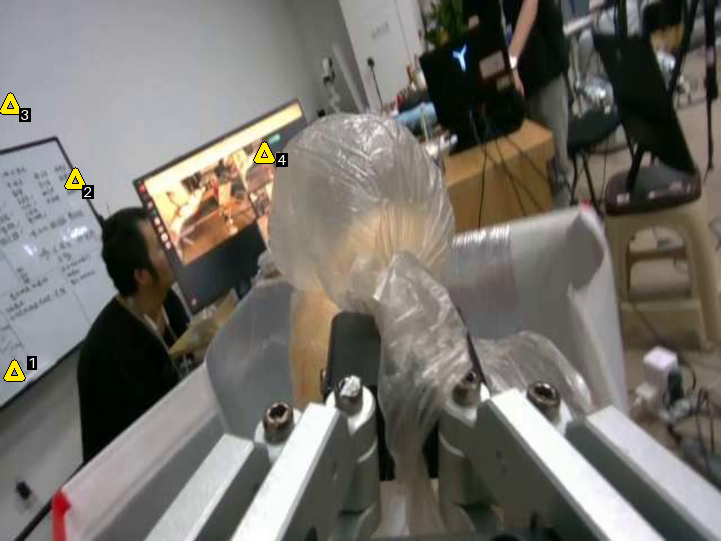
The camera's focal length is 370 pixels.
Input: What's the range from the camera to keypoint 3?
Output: about 7 ft
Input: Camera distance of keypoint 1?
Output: about 6 ft
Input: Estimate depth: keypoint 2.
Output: about 7 ft
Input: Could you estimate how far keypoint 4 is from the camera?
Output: about 4 ft
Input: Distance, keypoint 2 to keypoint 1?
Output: about 3 ft
